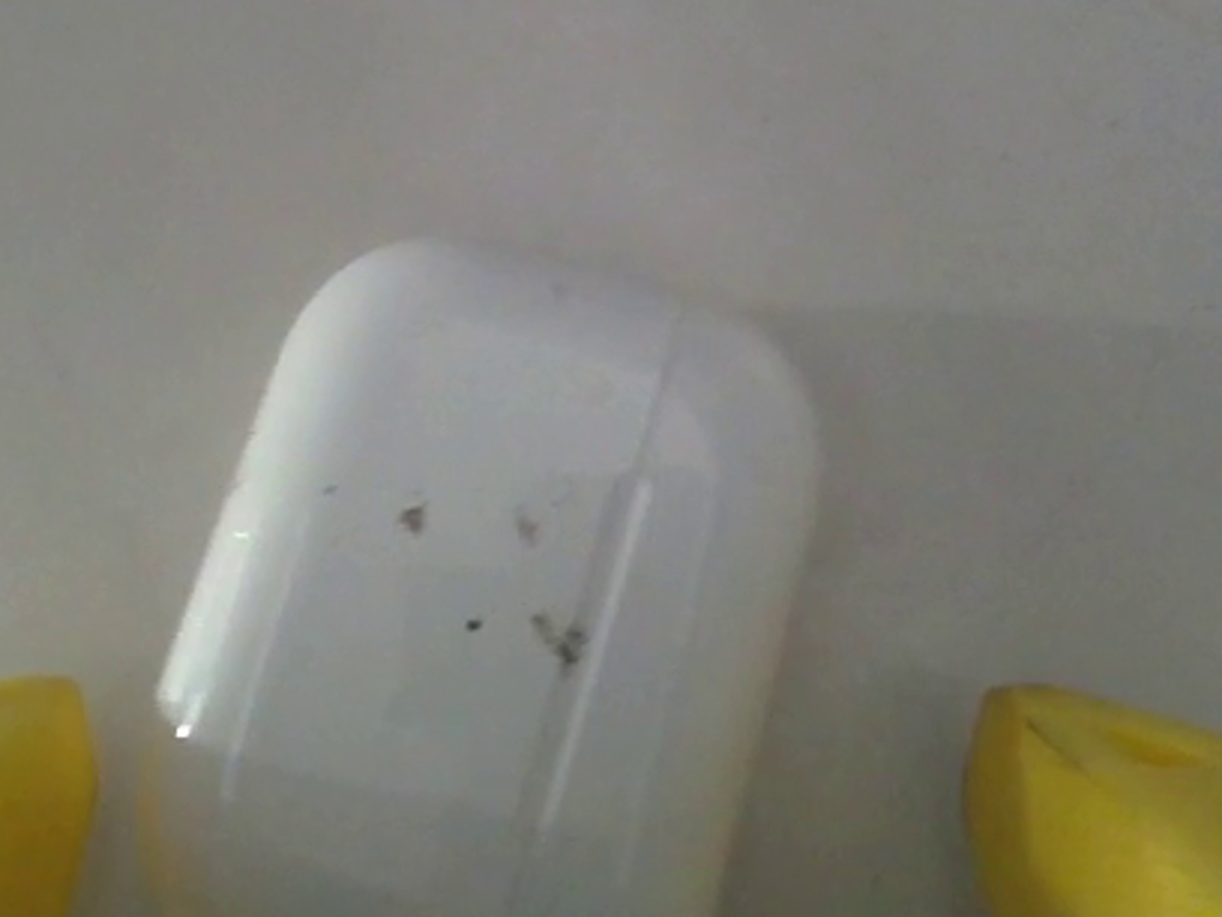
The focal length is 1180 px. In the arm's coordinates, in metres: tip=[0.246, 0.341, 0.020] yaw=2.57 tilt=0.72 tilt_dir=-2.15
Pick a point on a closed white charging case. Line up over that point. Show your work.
Closed white charging case: at (486, 666)
Spot straight below the gripper: (529, 738)
Error right in the picture ≈ -0.004 m
Error up in the picture ≈ 0.006 m
Picture right, in the arm's axes = (cos(yaw), sin(yaw)) = (cos(2.57), sin(2.57)) = (-0.841, 0.541)
Picture up, in the arm's axes = (-sin(yaw), cos(yaw)) = (-0.541, -0.841)
Move = error right * picture right + error up * picture up = -0.004 * (-0.841, 0.541) + 0.006 * (-0.541, -0.841) = (0.000, -0.007) m
Target = tip + move = (0.246, 0.341) + (0.000, -0.007) = (0.246, 0.334) m
Length of the move = sqrt(0.000^2 + (-0.007)^2) = 0.007 m
Lined up already (within 0.02 m)? 0.007 < 0.02, so yes
